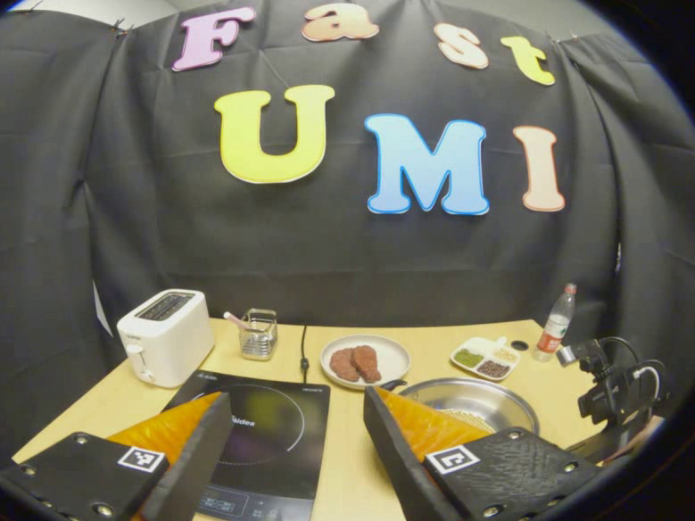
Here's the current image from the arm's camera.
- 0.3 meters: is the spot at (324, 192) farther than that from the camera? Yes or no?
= yes
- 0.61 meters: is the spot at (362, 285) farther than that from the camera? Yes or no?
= yes
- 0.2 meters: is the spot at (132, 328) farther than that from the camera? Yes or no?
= yes
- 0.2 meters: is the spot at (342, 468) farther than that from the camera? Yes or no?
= yes
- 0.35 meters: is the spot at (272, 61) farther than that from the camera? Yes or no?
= yes
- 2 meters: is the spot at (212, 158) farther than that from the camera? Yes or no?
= no
